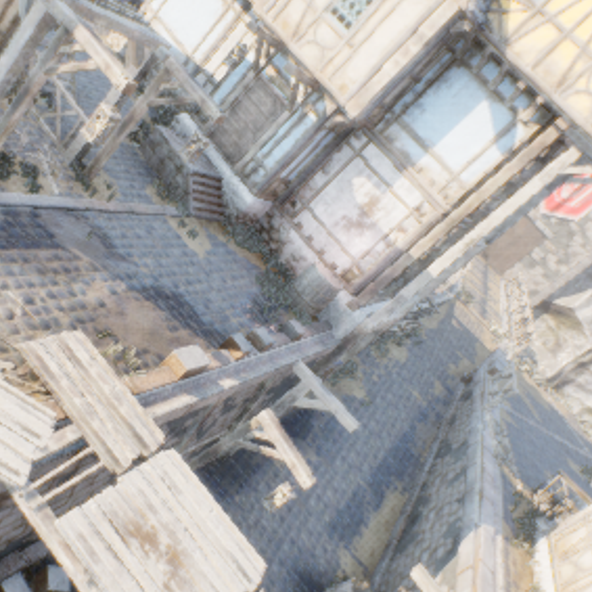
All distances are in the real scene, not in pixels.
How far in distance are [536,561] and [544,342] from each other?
3511cm

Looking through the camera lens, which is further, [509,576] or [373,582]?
[373,582]

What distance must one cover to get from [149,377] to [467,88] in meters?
10.4

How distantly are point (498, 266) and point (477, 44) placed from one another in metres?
35.8

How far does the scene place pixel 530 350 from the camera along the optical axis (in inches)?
1930

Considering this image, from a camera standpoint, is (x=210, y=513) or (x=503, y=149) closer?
(x=210, y=513)

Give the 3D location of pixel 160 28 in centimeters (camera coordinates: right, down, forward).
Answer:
(-423, -809, 2014)

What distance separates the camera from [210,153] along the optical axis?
17.3 m

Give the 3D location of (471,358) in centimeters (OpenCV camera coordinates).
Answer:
(710, 270, 2955)

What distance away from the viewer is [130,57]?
1225 centimetres

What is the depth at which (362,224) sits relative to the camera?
55.8 feet

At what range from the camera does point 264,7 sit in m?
16.6

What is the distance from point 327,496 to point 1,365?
38.5 ft

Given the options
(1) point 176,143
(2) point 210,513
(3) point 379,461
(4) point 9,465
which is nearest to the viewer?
(4) point 9,465

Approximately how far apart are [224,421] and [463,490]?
7.10 meters

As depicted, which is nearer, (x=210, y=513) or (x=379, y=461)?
(x=210, y=513)

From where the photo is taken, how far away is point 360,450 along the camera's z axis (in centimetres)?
2005

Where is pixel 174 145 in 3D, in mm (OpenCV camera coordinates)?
(-3026, -3632, 16078)

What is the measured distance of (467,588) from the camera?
13.3 metres

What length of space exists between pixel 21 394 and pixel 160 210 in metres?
7.74

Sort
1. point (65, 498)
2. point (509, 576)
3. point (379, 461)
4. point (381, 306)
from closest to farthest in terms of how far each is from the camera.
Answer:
point (65, 498) → point (509, 576) → point (381, 306) → point (379, 461)

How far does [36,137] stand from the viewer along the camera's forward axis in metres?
12.7

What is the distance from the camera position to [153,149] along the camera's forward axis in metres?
16.1
